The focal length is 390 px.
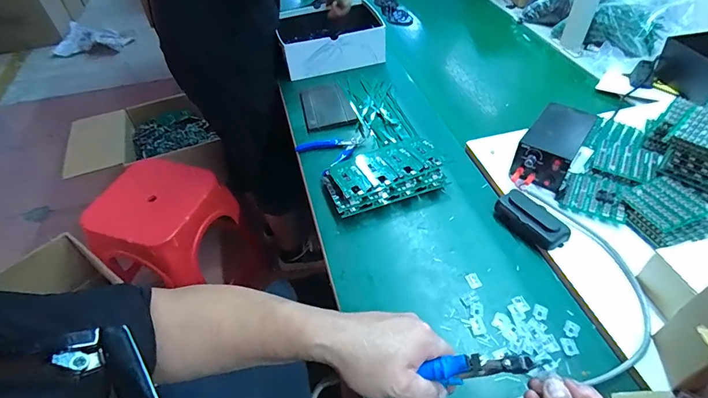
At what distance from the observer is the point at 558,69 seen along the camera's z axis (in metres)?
1.010

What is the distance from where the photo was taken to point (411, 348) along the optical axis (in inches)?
14.42

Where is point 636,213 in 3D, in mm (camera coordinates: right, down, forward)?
(410, 21, 568)

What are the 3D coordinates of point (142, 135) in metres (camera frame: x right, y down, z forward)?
(-0.766, -0.229, 1.417)

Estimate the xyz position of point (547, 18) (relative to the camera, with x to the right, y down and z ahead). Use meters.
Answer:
(0.527, -0.494, 1.065)

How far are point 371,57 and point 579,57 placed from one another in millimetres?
504

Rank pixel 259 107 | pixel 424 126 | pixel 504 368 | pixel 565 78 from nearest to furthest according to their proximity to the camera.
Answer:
pixel 504 368 < pixel 424 126 < pixel 565 78 < pixel 259 107

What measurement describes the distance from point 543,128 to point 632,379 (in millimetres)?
374

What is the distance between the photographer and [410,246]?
1.932ft

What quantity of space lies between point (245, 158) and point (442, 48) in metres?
0.763

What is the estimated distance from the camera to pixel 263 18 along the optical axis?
89.1cm

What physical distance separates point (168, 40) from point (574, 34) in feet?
3.133

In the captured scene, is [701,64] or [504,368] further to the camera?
[701,64]

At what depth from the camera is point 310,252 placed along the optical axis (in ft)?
4.528

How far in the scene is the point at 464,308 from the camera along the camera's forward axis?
0.510 metres

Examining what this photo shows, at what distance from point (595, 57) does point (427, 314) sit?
2.614 feet

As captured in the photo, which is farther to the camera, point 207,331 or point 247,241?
point 247,241

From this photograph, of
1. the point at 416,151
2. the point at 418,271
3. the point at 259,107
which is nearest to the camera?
the point at 418,271

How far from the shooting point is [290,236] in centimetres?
141.2

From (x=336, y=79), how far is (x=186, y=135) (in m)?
0.790

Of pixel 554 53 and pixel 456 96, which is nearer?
pixel 456 96

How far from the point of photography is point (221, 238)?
139.2 centimetres

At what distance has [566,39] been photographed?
97.2 centimetres
